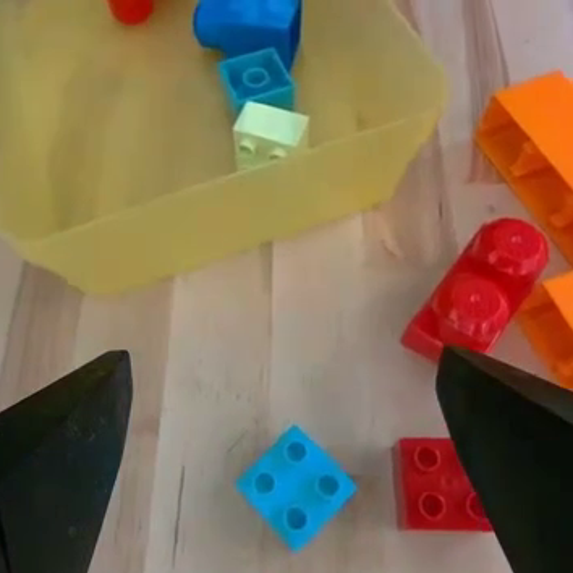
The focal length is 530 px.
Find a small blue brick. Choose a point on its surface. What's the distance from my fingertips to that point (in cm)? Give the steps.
Where the fingertips would meet: at (297, 378), depth ≈ 10.9 cm
Small blue brick: at (298, 488), depth ≈ 18.7 cm
Forward = object depth − fingertip depth = 18.7 − 10.9 = 7.8 cm
Right of the fingertips ≈ 0.8 cm
Down from the fingertips ≈ 5.3 cm
Straight-line distance = √(forward² + right² + down²) = √(7.8² + 0.8² + 5.3²) = 9.5 cm
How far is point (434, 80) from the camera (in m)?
0.21
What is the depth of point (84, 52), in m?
0.33
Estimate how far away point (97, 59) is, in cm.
32.4
